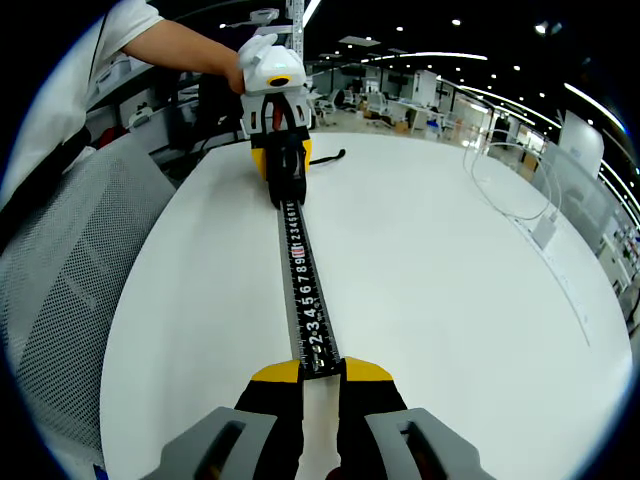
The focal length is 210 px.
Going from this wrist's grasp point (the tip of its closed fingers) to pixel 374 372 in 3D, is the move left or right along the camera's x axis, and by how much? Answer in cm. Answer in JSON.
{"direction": "right", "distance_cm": 2.0}

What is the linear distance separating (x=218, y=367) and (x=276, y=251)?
0.119 meters

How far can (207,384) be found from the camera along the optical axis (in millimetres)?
108

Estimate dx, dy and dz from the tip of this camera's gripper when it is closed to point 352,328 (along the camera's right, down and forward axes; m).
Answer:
(0.017, -0.008, 0.021)

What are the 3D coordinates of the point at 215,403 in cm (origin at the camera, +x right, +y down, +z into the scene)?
(-7.0, 9.8, 10.0)

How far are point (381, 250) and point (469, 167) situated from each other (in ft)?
1.501

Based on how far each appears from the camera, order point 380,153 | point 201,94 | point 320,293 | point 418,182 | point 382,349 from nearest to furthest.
point 382,349 < point 320,293 < point 418,182 < point 380,153 < point 201,94

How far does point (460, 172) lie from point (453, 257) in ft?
1.047

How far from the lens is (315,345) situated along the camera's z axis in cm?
12.0

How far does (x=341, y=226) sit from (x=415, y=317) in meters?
0.125

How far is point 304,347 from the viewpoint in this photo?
0.119 meters

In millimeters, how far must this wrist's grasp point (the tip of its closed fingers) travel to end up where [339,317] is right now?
32

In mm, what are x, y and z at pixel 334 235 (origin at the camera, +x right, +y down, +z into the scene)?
(12, -19, 219)

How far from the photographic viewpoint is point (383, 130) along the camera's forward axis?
11.665 feet

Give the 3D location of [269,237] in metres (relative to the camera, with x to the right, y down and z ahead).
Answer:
(-0.056, -0.017, 0.216)

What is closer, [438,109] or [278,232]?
[278,232]

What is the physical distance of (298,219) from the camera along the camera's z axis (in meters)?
0.218

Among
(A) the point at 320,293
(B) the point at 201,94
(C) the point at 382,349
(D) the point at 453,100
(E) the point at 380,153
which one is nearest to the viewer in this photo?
(C) the point at 382,349

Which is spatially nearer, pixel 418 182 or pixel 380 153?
pixel 418 182

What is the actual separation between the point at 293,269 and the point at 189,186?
30.1 centimetres

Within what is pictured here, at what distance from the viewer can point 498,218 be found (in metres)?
0.259

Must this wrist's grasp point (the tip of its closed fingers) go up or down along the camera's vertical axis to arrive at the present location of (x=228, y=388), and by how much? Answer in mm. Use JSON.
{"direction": "down", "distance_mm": 27}

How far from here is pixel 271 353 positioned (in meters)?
0.130

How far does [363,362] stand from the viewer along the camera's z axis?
3.80 inches

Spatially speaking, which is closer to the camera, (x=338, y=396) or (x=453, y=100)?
(x=338, y=396)

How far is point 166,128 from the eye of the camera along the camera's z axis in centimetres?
86.2

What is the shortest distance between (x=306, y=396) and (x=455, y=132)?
19.005ft
